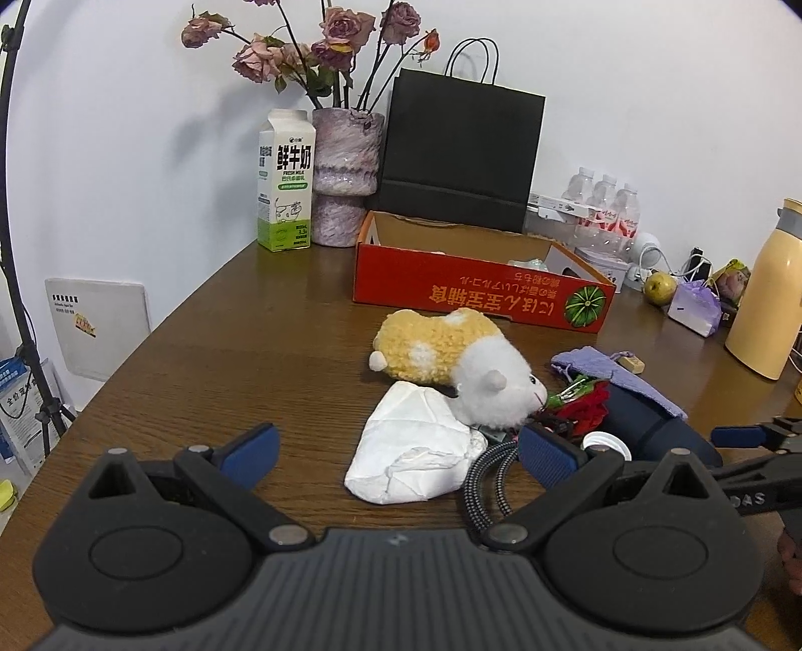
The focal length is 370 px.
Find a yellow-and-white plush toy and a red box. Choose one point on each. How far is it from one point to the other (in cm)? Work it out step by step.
Yellow-and-white plush toy: at (460, 349), depth ~ 27.2 cm
Red box: at (410, 263), depth ~ 40.3 cm
Offset in the image plane ~ 9.4 cm
Depth offset = 40.3 - 27.2 = 13.1 cm
Straight-line distance = sqrt(offset in the image plane**2 + depth offset**2) = sqrt(9.4**2 + 13.1**2) = 16.1 cm
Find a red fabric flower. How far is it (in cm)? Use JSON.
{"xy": [589, 410], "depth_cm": 24.1}
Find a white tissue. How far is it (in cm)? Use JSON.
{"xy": [416, 453], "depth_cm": 21.0}
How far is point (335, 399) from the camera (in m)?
0.274
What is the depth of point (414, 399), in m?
0.266
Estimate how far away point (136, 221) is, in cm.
68.5
